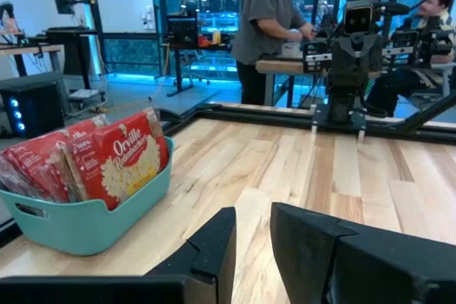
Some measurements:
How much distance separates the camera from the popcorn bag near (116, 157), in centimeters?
34.8 cm
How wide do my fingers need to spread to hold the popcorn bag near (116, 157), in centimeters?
8.8 cm
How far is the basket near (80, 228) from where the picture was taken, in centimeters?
30.0 cm
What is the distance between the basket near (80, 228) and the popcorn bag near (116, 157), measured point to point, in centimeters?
9.1 cm
